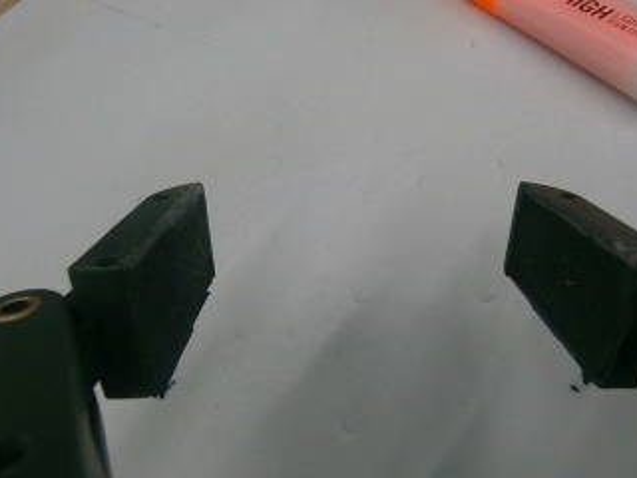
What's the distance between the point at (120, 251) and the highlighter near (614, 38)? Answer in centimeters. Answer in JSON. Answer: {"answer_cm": 15.4}
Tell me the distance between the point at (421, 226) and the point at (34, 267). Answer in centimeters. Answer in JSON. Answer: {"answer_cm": 14.9}
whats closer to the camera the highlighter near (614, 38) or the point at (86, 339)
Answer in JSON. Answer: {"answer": "point at (86, 339)"}
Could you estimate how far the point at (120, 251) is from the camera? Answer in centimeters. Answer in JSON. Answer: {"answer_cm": 7.6}
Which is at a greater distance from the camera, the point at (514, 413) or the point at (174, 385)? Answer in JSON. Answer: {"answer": "point at (174, 385)"}
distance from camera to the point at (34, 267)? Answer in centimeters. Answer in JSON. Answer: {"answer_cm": 17.3}
